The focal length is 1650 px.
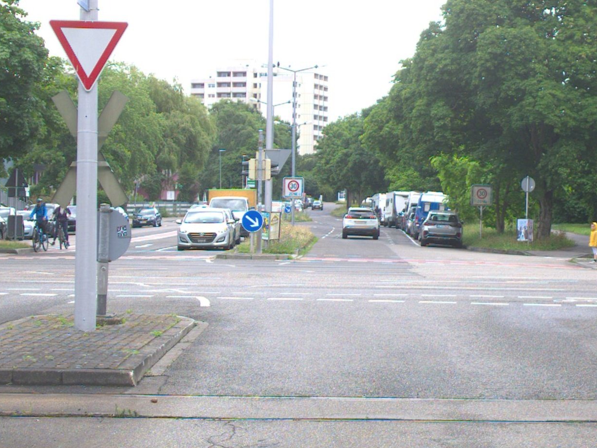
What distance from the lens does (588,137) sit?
65.3 m

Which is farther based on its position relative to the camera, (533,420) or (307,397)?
(307,397)

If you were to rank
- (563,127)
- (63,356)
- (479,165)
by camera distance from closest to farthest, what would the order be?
(63,356), (563,127), (479,165)

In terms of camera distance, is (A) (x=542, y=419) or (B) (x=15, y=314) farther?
(B) (x=15, y=314)

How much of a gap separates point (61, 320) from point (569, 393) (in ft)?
22.8

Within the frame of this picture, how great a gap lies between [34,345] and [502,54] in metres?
50.4

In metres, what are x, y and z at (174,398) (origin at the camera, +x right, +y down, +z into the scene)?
(-1.00, 1.39, 13.28)

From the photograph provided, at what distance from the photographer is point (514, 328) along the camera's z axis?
1842 centimetres

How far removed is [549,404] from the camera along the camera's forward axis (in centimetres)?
1311

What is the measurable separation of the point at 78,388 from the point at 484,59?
53.8 m

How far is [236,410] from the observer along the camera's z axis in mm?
12470

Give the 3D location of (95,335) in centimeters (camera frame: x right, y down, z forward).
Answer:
(-207, 113, 1691)

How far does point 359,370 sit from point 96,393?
8.47ft

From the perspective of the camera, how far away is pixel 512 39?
212 ft

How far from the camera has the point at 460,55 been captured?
6669 centimetres

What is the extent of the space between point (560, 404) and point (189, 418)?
3.14 m

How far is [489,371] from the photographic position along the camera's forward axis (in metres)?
14.9

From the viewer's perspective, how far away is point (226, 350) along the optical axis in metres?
16.3

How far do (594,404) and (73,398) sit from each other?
4.13 meters

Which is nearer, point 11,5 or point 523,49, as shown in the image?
point 11,5

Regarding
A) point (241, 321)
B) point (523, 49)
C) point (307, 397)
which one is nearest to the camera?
point (307, 397)

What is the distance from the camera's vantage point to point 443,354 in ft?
52.6

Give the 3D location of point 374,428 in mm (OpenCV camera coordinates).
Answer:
(526, 1410, 11486)
